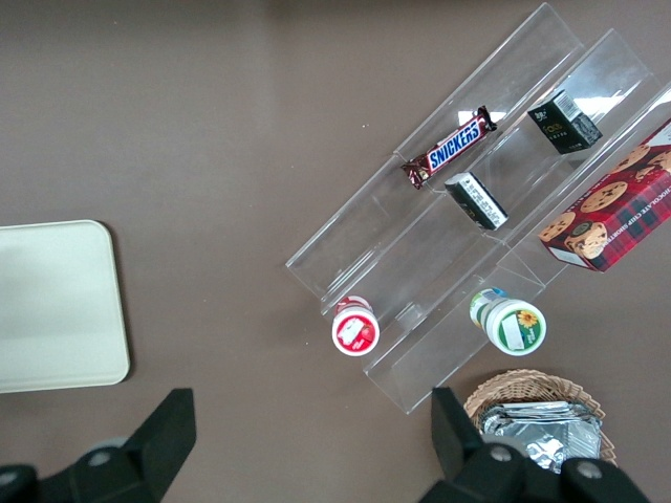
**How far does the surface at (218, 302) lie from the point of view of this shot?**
63.8 centimeters.

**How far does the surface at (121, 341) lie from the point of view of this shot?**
64.7 centimeters.

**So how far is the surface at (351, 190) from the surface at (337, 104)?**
12.5 centimeters.

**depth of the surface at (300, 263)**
62.5 centimeters.

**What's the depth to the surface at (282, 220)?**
62.3 centimeters.

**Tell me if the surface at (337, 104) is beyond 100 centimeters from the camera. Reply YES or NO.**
NO.

